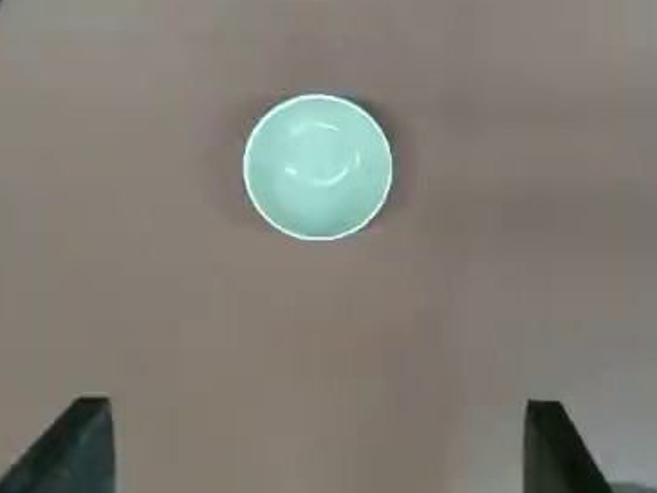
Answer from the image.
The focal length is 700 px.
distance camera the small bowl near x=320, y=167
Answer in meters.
About 0.598 m.

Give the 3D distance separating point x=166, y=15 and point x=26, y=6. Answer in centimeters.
Straight line: 11.8 cm.

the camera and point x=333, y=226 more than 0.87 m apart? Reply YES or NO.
NO.

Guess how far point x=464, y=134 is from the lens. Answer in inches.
Depth: 23.9 in.

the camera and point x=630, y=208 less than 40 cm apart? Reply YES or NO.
NO.

